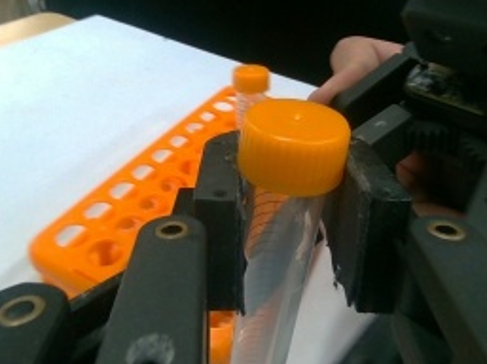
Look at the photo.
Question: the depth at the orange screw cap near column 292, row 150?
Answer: 8.2 centimetres

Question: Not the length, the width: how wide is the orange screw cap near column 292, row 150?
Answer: 2.3 centimetres

